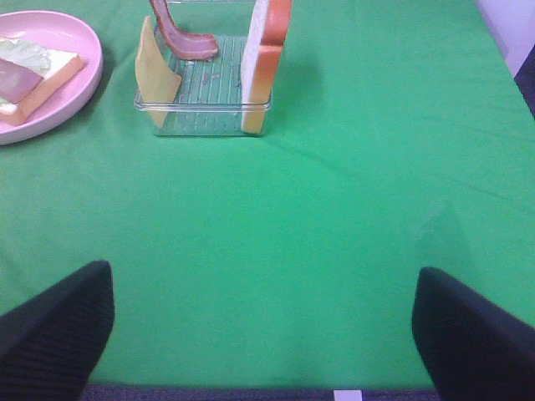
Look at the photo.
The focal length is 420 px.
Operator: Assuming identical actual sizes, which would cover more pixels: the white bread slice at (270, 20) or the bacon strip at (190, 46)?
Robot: the white bread slice
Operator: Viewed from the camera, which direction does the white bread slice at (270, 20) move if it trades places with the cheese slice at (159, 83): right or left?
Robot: left
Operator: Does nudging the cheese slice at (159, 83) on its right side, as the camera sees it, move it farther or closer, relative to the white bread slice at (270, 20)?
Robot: farther
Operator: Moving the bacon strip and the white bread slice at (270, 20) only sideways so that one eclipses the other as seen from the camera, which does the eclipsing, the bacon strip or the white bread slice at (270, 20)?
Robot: the white bread slice
